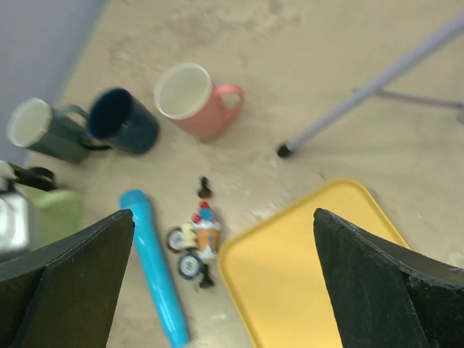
Prompt: After mirroring the image left-to-right, which would appear higher, the pink mug or the black pawn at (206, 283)?
Response: the pink mug

Prompt: If the image gets a direction arrow showing which way the pink mug must move to reach the gripper, does it point right or left?
Response: right

Prompt: Suppose the pink mug stays put and the gripper edges left from the camera's view. Does the gap between them shrink?
Response: yes

